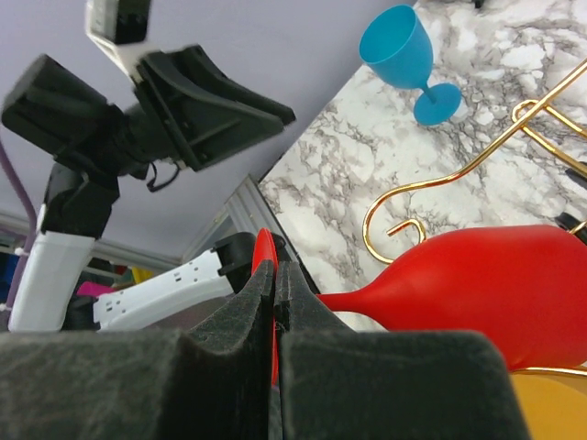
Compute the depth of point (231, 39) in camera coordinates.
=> Point (231, 39) sits about 62.0 centimeters away.
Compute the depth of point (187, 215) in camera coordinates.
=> Point (187, 215) sits about 83.2 centimeters away.
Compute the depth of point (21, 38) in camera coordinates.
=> Point (21, 38) sits about 49.5 centimeters away.
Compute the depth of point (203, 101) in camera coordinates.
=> Point (203, 101) sits about 28.9 centimeters away.
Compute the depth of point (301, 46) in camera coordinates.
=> Point (301, 46) sits about 67.8 centimeters away.
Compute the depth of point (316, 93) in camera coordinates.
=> Point (316, 93) sits about 75.7 centimeters away.
